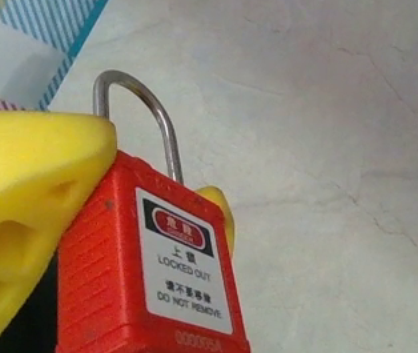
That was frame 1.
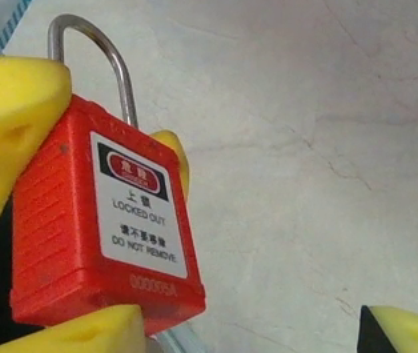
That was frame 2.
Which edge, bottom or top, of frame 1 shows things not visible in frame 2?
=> Top
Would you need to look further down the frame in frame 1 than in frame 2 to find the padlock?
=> Yes
